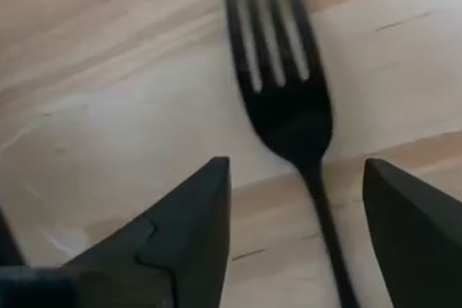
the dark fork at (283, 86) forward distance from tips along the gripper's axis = 2.1 centimeters
